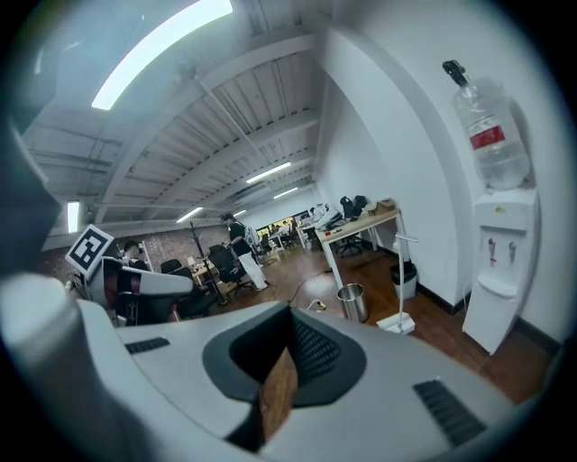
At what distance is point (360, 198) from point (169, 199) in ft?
13.733

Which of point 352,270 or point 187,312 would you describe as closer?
point 187,312

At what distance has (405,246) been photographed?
1.338 meters

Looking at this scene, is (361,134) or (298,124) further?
(298,124)

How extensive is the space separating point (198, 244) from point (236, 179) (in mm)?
2597

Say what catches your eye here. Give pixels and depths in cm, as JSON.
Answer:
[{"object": "steel can", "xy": [350, 302], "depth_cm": 96.0}]

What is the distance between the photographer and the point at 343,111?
1.429 m

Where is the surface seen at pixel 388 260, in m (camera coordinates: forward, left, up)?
(1.723, -1.481, -0.459)

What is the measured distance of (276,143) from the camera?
10.064ft

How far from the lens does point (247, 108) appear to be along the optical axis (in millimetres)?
1734

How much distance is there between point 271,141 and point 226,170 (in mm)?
1684

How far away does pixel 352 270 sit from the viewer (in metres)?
1.963

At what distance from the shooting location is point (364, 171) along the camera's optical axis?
1739 millimetres

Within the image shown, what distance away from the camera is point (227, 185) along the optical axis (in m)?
4.263

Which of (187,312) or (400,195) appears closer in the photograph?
(400,195)

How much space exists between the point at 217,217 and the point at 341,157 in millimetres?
5023

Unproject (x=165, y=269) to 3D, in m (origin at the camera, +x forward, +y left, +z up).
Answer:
(1.614, 1.871, -0.611)

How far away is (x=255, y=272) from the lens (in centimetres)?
250.1
